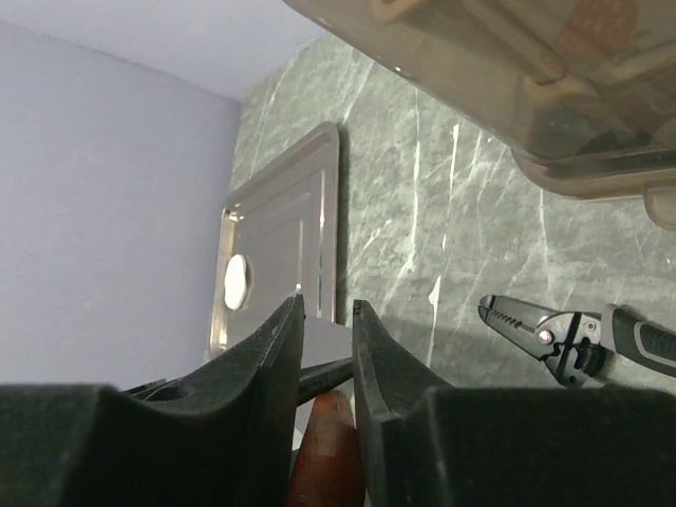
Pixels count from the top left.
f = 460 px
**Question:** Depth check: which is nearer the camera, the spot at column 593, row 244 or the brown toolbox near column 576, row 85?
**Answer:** The brown toolbox near column 576, row 85.

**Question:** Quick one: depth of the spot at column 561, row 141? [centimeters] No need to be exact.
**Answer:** About 12 centimeters.

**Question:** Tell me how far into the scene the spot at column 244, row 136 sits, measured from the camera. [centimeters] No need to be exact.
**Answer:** About 73 centimeters.

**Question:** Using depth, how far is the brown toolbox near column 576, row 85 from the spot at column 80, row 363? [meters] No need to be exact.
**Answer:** About 0.75 meters.

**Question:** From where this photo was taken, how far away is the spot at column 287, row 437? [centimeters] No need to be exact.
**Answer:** About 9 centimeters.

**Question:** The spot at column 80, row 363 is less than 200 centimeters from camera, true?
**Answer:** Yes.

